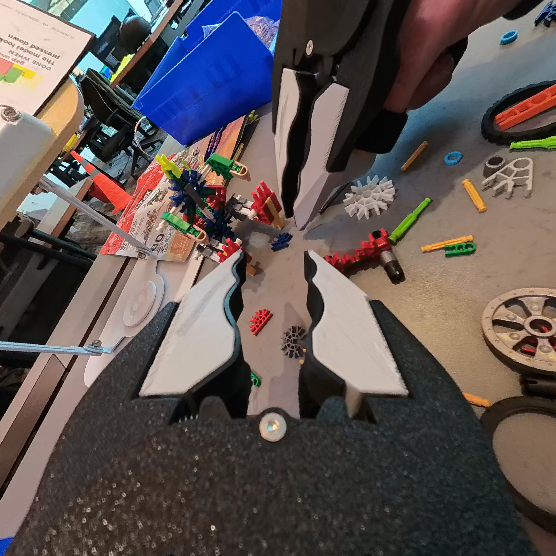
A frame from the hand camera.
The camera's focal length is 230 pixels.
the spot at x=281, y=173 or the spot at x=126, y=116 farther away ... the spot at x=126, y=116
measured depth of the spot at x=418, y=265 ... 147 millimeters
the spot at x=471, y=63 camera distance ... 188 millimeters
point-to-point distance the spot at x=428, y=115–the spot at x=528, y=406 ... 208 millimeters
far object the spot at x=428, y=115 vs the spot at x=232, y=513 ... the spot at x=428, y=115
